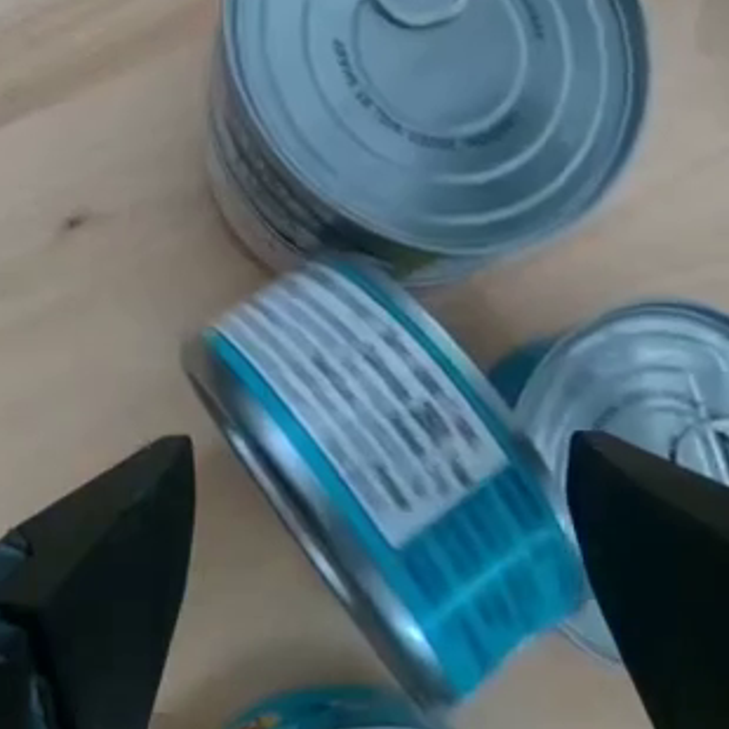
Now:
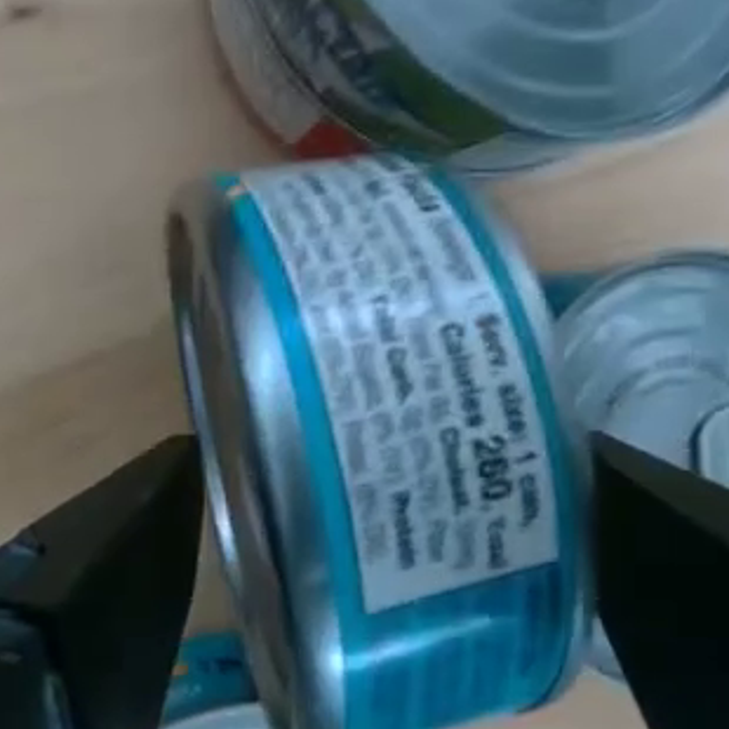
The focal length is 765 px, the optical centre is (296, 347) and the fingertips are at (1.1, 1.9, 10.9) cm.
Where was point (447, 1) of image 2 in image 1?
[380, 175]
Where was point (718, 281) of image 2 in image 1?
[662, 323]
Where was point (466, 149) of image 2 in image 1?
[415, 271]
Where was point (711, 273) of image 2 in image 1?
[654, 318]
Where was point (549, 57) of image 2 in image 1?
[463, 197]
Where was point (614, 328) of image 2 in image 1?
[579, 377]
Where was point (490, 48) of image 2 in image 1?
[420, 200]
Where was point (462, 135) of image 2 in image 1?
[411, 264]
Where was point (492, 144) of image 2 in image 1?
[435, 265]
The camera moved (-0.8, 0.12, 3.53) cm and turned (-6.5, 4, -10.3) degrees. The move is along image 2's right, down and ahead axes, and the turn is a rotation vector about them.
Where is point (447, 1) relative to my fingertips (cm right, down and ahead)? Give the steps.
Same point in image 1: (380, 175)
Lens distortion: small
Without the rotation = (380, 175) rotated by (6.5, -4, 10.3) degrees = (366, 97)
Disparity in y = 97 − 1 = 96 px
Pixels from centre = 97 − 347 = -250 px
Depth = (focal length × move down − pixels from centre × move ahead) / disparity = (765 × 0.12 − (-250) × 3.53) / 96 = (91.8 − (-882.5)) / 96 = 974.3 / 96 = 10.1 cm
Right of the camera = (x − centre x) × depth / focal length = (447 − 296) × 10.1 / 765 = 2.0 cm
Down from the camera = (y − centre y) × depth / focal length = (1 − 347) × 10.1 / 765 = -4.6 cm
From the fingertips = (right, down, depth) − fingertips = (2.0, -4.6, 10.1) − (1.1, 1.9, 10.9) = (0.9, -6.5, -0.8) cm
Between the fingers? no
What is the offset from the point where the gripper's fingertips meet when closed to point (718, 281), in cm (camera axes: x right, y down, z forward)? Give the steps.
Same point in image 1: (662, 323)
Lens distortion: small
Without the rotation = (662, 323) rotated by (6.5, -4, 10.3) degrees = (606, 298)
Disparity in x = 606 − 718 = -112 px
Pixels from centre = 606 − 296 = 310 px
Depth = (focal length × move right − pixels from centre × move ahead) / disparity = (765 × (-0.8) − 310 × 3.53) / (-112) = (-612 − 1094.3) / (-112) = -1706.3 / (-112) = 15.2 cm
Right of the camera = (x − centre x) × depth / focal length = (718 − 296) × 15.2 / 765 = 8.4 cm
Down from the camera = (y − centre y) × depth / focal length = (281 − 347) × 15.2 / 765 = -1.3 cm
From the fingertips = (right, down, depth) − fingertips = (8.4, -1.3, 15.2) − (1.1, 1.9, 10.9) = (7.3, -3.2, 4.3) cm
Between the fingers? no
